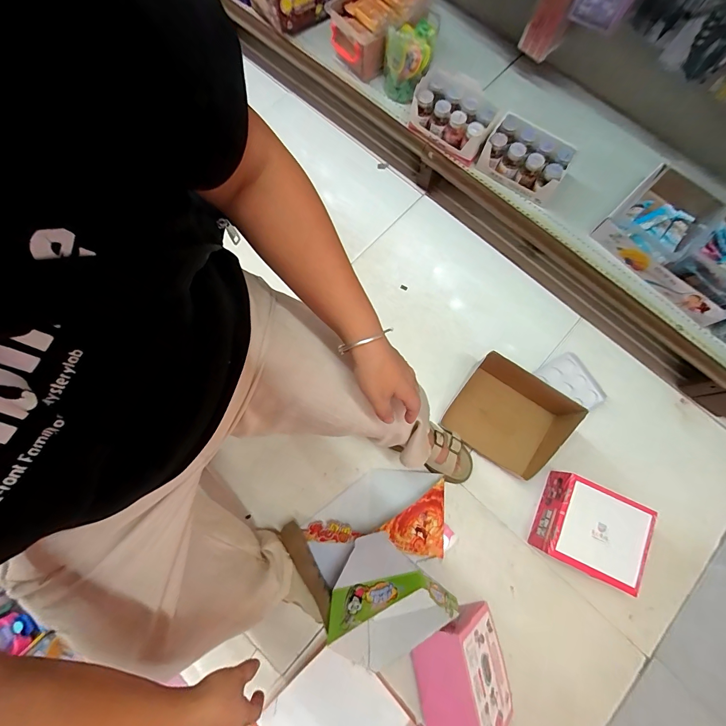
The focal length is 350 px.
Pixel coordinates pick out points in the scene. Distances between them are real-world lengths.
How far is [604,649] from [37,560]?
106.5 centimetres

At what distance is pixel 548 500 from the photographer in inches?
33.78

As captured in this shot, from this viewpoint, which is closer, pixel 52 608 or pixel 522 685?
pixel 52 608

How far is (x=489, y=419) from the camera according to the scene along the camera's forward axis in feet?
3.003

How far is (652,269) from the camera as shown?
794 millimetres

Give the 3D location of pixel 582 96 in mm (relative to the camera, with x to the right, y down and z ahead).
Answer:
(573, -697, 927)

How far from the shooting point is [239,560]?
0.663 m

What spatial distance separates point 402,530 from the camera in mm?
823

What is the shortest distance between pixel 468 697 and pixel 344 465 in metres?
0.530

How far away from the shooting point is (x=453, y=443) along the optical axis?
2.927 feet

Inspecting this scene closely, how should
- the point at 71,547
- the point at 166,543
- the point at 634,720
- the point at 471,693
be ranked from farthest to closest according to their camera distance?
the point at 634,720 > the point at 471,693 > the point at 166,543 > the point at 71,547

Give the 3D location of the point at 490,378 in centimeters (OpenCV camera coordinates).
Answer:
(34.0, 4.1, 94.7)

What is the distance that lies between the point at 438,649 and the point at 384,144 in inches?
53.08

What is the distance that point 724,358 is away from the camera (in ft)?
2.614

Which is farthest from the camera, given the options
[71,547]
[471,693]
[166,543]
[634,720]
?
[634,720]

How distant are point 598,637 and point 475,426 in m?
0.525

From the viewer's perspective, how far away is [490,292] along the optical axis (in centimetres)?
107.0

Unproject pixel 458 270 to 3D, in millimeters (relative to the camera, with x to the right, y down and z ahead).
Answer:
(297, -290, 1106)

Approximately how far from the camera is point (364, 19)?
35.08 inches

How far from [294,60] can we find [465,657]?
1.578 m

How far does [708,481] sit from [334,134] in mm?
1438

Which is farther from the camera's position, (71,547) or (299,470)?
(299,470)

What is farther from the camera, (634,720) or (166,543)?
(634,720)
